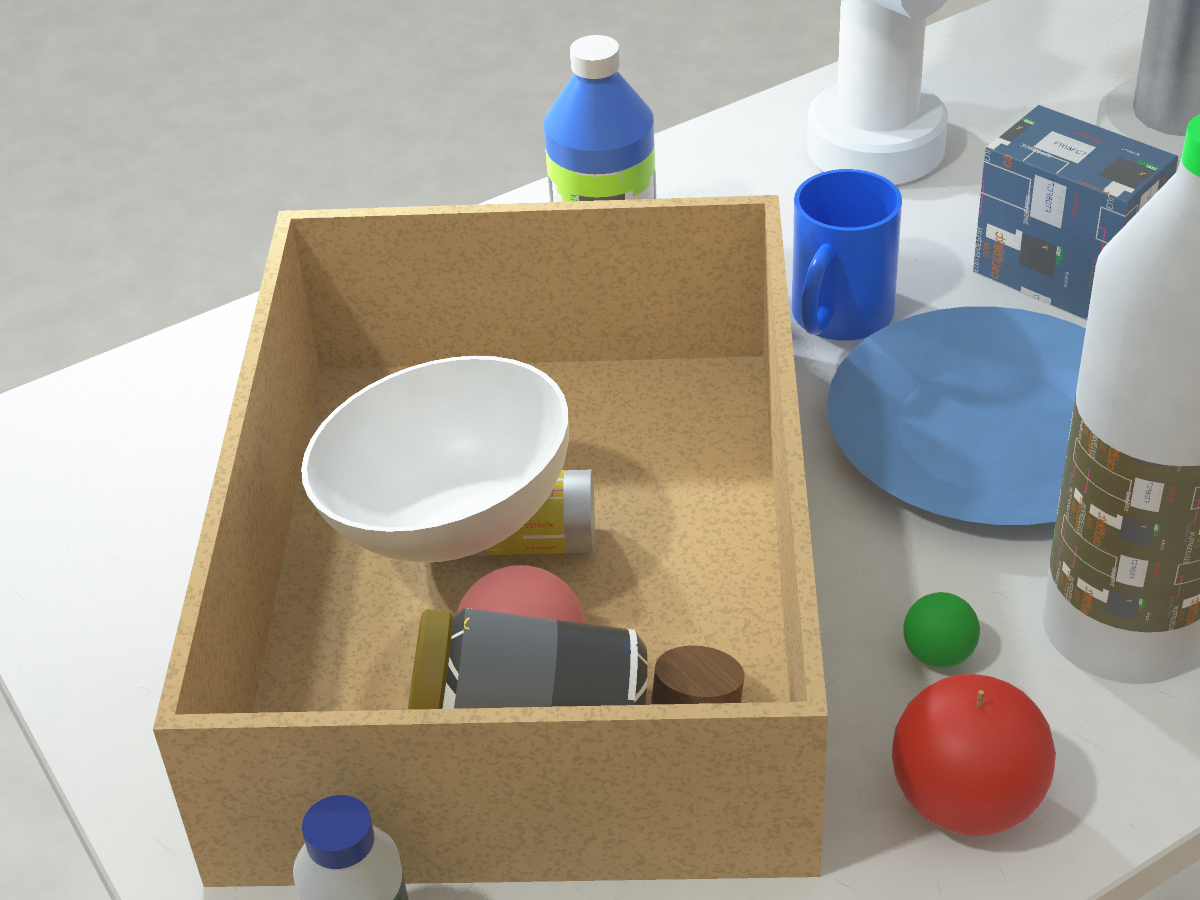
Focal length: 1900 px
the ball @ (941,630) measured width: 0.039m
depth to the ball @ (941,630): 0.982m
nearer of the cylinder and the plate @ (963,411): The cylinder
